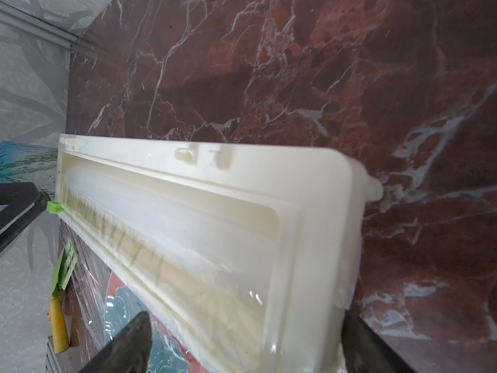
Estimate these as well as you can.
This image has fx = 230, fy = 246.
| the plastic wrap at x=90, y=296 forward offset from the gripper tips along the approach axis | 22.5 centimeters |
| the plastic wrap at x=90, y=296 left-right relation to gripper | Left |
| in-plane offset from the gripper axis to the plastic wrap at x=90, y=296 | Left 27.8 centimeters, down 25.6 centimeters |
